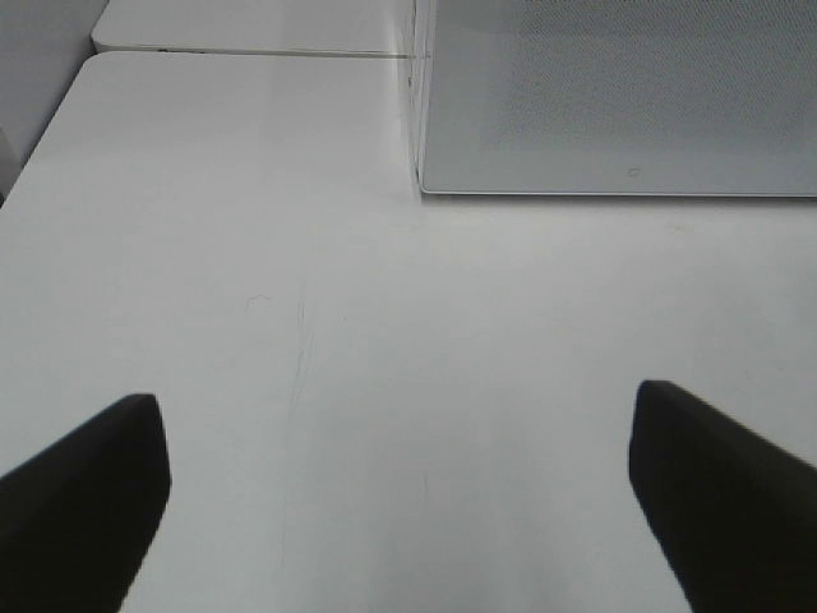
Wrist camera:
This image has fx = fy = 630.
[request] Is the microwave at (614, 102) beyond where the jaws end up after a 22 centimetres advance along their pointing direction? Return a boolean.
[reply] True
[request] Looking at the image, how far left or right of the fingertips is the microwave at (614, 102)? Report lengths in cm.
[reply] Right 15.5 centimetres
